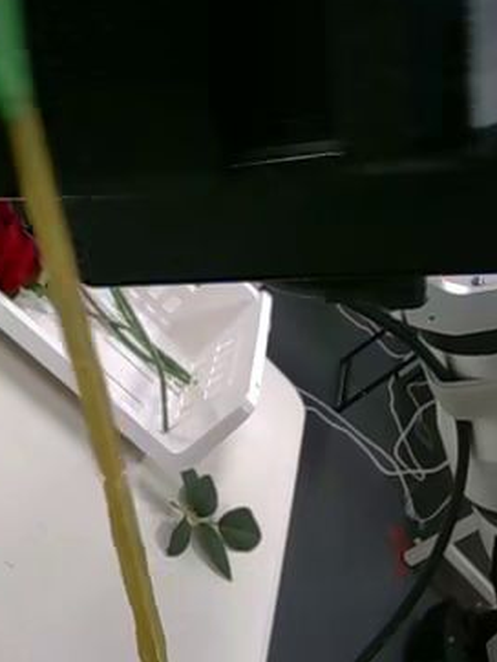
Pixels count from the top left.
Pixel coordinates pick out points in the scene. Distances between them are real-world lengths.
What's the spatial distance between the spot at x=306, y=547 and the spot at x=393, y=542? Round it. Approximately 0.7 meters.
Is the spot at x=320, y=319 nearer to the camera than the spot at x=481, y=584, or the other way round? The spot at x=481, y=584.
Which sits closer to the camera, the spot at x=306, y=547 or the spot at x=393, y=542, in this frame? The spot at x=306, y=547.
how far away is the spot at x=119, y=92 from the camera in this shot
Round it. Approximately 0.1 meters.
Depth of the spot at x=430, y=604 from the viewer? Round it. Approximately 2.7 meters.
